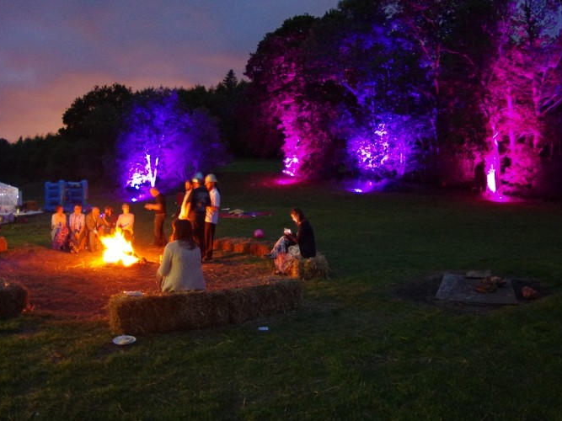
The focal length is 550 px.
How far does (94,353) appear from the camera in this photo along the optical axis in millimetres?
5820

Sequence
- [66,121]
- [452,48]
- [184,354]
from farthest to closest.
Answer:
[66,121], [452,48], [184,354]

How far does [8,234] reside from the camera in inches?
750

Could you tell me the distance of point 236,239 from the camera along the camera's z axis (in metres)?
14.4

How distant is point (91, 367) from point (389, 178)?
29.3 metres

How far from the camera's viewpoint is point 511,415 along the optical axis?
4280 mm

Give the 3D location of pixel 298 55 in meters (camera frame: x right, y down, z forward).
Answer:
(1.16, -10.15, 35.86)

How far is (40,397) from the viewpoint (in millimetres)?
4646

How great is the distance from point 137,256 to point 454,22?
25.6 metres

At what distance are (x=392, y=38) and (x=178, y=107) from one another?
15.2 m

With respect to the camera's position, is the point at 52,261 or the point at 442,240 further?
the point at 442,240

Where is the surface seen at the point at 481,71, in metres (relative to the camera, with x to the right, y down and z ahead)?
(10.99, -7.59, 29.82)

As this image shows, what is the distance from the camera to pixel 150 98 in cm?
3873

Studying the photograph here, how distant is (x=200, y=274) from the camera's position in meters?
7.59

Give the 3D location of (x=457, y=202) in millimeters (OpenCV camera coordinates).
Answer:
(9275, -418, 28557)

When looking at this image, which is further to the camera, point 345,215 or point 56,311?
point 345,215

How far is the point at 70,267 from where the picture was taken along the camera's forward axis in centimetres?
1178

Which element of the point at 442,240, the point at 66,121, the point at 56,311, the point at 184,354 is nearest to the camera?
the point at 184,354

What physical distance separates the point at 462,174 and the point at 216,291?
27.4 m

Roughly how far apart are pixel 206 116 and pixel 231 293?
1304 inches

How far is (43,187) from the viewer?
54050mm

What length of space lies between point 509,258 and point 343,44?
24.4 m

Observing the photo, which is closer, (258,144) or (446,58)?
(446,58)
